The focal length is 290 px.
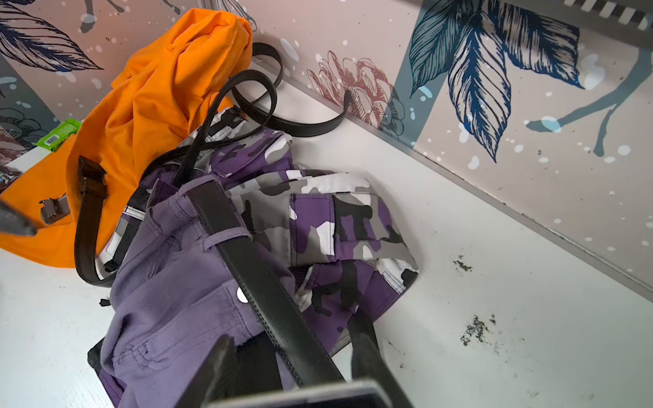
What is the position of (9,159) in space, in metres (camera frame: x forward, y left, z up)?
(0.546, 0.699, 0.091)

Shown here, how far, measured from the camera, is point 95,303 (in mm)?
402

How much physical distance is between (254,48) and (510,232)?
26.15 inches

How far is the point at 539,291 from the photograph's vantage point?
0.500m

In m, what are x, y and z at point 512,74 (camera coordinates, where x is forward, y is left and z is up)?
(0.466, -0.282, 0.187)

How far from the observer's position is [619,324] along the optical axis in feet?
1.604

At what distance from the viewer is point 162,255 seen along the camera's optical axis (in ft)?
0.966

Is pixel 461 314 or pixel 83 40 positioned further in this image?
pixel 83 40

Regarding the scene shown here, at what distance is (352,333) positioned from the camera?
415mm

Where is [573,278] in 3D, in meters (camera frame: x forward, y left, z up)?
(0.519, -0.393, -0.110)

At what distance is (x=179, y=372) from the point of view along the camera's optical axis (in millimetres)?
253

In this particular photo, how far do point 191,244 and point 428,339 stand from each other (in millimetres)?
353

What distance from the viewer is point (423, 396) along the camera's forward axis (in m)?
0.407

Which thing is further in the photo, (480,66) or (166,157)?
(480,66)

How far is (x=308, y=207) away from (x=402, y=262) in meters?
0.176

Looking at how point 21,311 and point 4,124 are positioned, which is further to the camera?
point 4,124

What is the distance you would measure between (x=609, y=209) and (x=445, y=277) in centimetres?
27.5

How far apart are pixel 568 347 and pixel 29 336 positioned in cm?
77.2

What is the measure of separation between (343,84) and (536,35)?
13.69 inches

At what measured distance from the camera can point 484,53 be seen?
1.535 feet

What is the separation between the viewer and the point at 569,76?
42.9 cm
